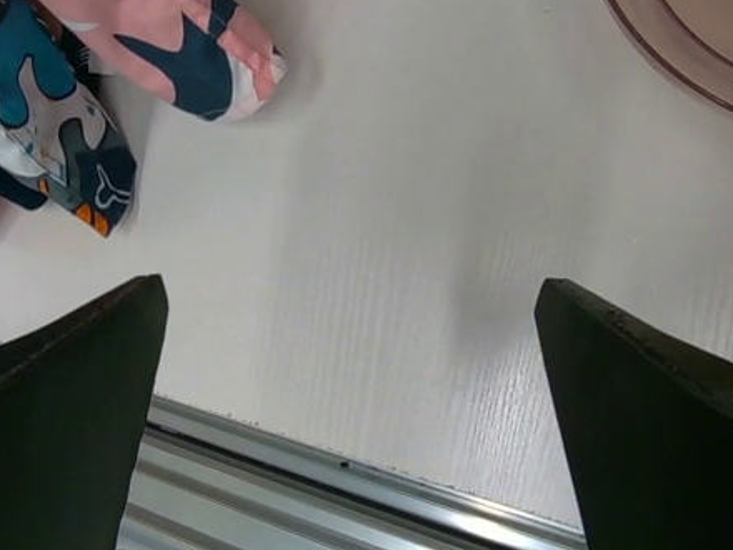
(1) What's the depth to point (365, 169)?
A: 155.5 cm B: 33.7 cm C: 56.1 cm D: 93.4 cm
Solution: B
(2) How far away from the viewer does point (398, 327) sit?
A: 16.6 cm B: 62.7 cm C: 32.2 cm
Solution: C
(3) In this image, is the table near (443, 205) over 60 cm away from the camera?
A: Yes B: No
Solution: B
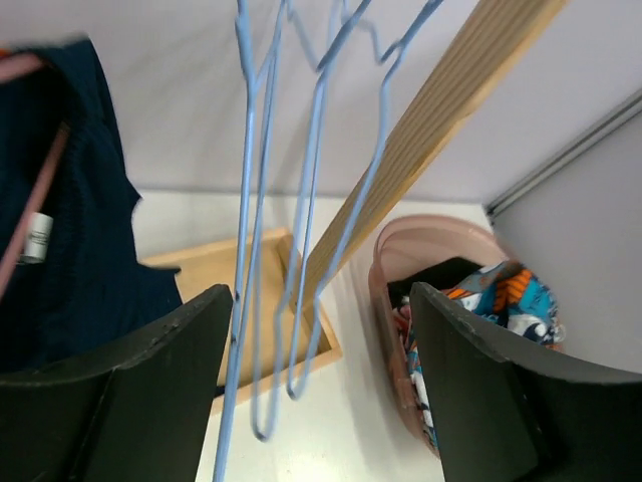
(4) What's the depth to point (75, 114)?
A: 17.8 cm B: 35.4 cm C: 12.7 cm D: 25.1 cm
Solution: D
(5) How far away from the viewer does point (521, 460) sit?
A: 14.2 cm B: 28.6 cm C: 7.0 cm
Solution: C
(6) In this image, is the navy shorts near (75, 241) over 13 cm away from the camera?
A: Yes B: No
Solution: A
